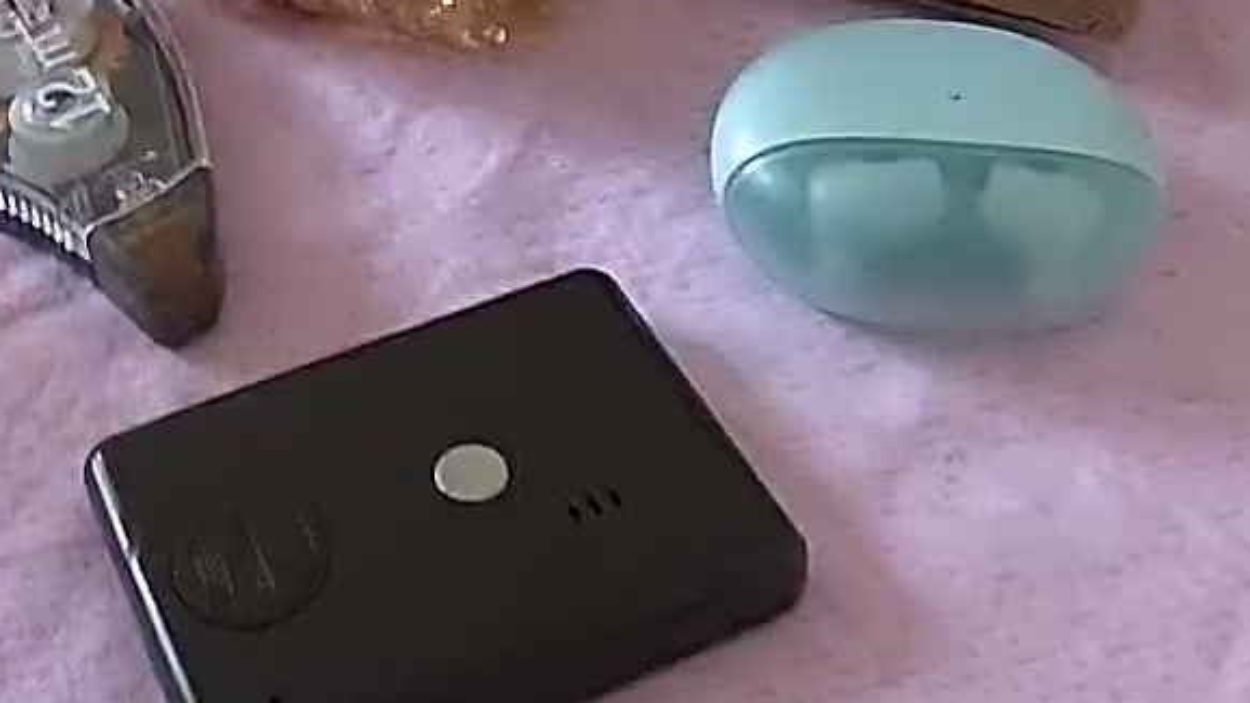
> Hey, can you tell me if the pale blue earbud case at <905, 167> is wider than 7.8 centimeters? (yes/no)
No.
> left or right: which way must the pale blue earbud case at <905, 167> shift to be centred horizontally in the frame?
left
